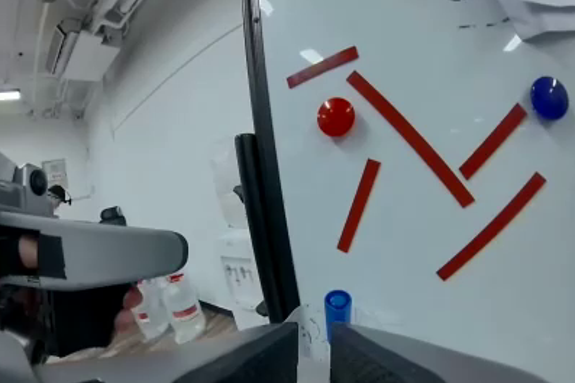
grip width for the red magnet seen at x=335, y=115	28mm
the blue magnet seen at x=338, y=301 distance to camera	136mm
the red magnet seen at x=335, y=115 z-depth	154mm
